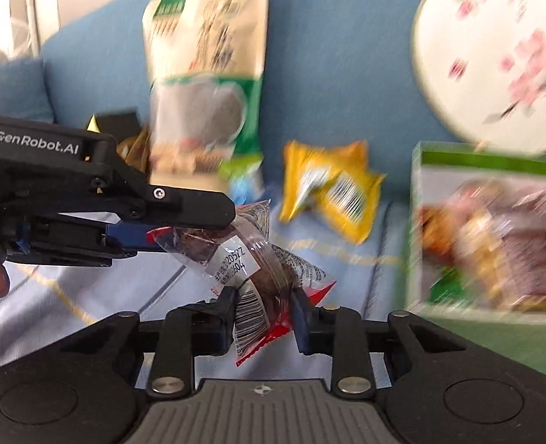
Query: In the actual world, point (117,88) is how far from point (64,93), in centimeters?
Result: Roughly 17.9 cm
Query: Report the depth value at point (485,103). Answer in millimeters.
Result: Roughly 228 mm
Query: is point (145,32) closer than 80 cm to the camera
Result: Yes
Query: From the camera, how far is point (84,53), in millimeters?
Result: Roughly 447 mm
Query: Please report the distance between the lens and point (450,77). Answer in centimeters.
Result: Roughly 23.8 cm
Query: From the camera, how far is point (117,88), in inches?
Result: Roughly 17.5 in
